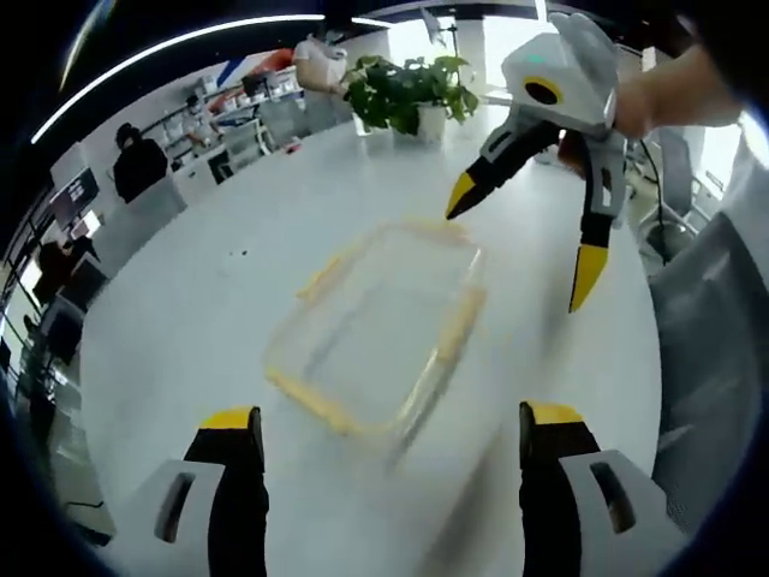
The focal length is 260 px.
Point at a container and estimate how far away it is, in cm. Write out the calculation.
Pixel: (369, 345)
Edge pixels: (313, 279), (457, 364)
Span in the image = √((457 − 313)² + (364 − 279)²) = 167 px
Actual span ≈ 13.8 cm
Depth = focal length × actual span ÷ span in the image = 260 × 13.8 ÷ 167 = 21.5 cm
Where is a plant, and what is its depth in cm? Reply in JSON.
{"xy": [386, 95], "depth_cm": 50.8}
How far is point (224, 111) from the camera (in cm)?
288.3
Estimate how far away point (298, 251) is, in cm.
33.9
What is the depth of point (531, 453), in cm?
6.2
